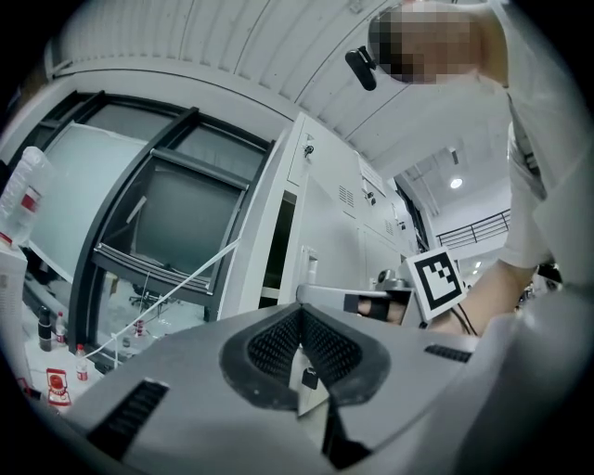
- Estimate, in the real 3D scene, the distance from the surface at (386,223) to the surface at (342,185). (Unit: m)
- It's about 0.284 meters.
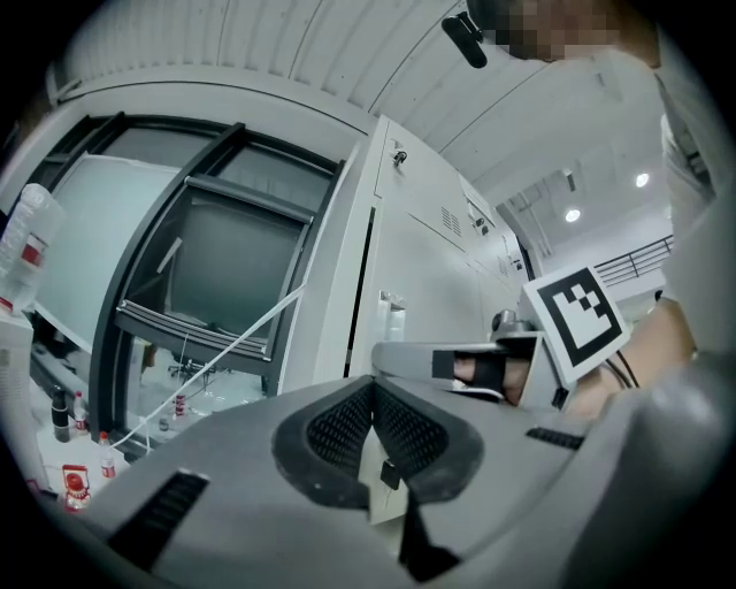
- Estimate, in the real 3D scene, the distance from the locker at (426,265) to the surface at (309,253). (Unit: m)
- It's about 0.782 meters.
